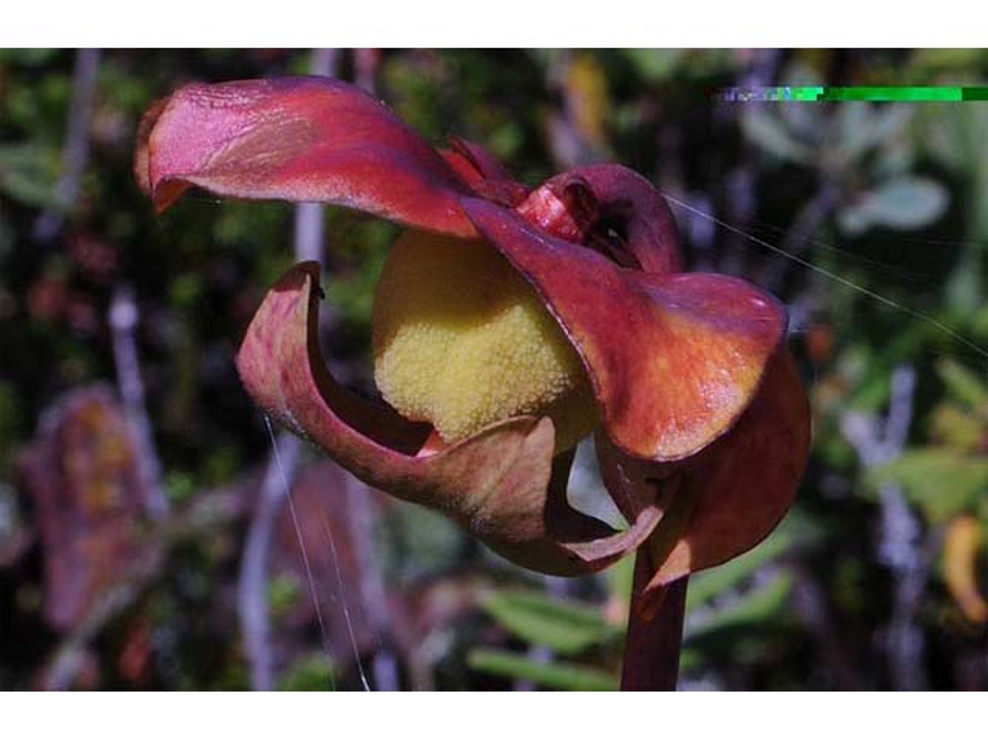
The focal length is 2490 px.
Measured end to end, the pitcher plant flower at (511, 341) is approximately 2.3 in.
